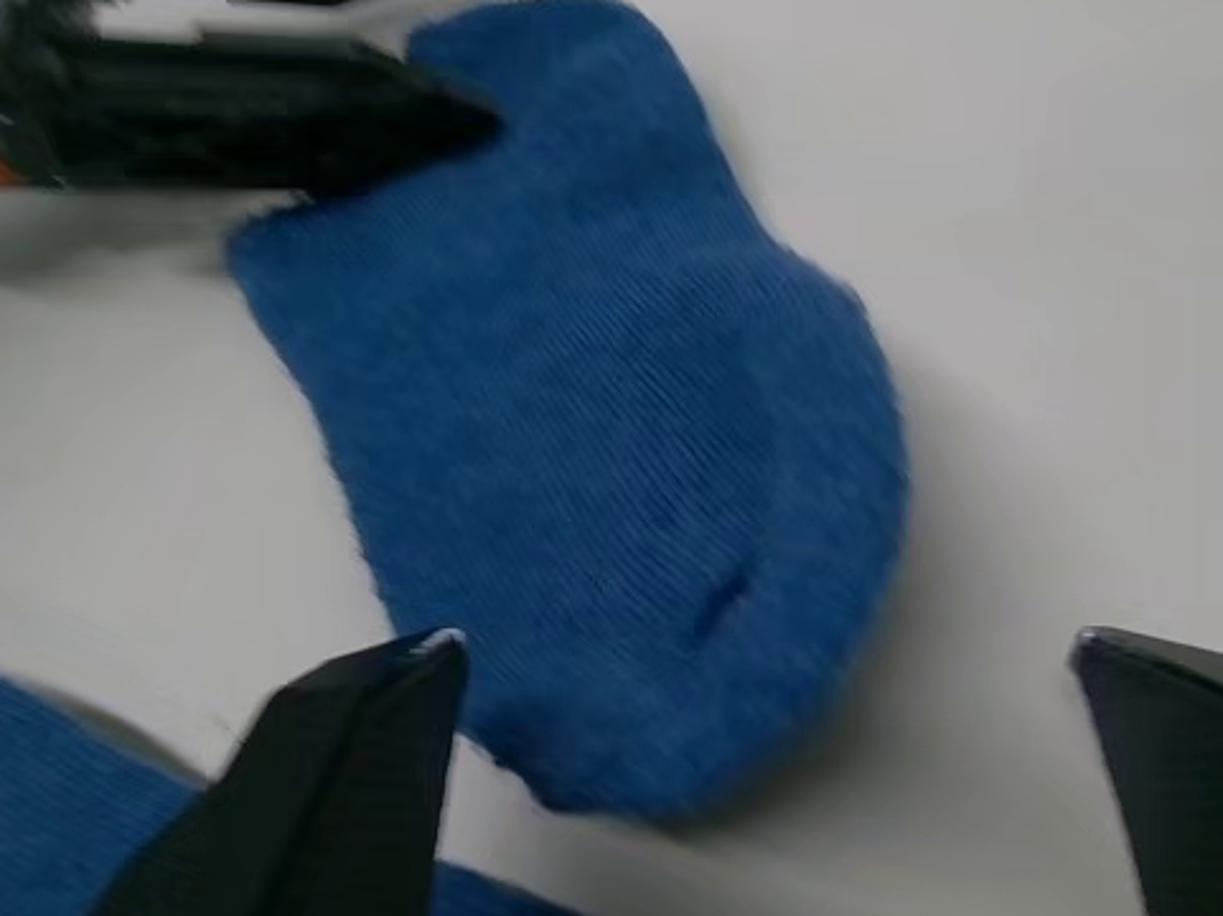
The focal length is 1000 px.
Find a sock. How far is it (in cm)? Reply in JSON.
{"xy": [606, 416], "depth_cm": 13.6}
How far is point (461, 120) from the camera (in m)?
0.181
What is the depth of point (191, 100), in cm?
17.4
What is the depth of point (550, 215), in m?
0.168
